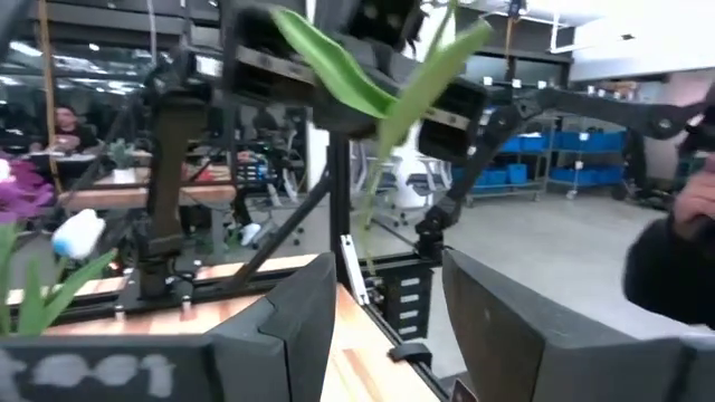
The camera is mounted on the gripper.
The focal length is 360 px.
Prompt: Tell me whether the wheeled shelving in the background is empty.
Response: No, it holds blue bins.

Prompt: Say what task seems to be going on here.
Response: A gripper seems to be handling or arranging flowers and greenery at a wooden-topped table.

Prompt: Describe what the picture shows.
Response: A dark gripper's jaws are in front of a wooden-topped workstation with black robot arms, with blurry green leaves and purple and white flowers nearby, a hand at the right edge, and a workshop-like room with desks, chairs and shelving behind.

Prompt: Is the gap between the camera and the green leaf at (336, 69) smaller than 0.09 m?
Response: no

Prompt: Looking at this photo, is pixel (388, 192) or pixel (512, 260) farther from where the picture was taken?
Response: pixel (388, 192)

Prompt: So how far is the green leaf at (336, 69) from pixel (578, 27)? Answer in metres.
Response: 6.38

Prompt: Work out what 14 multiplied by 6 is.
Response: 14 multiplied by 6 is 84.

Prompt: How far back from the lens is pixel (91, 76)? Answer in metres.
Response: 3.62

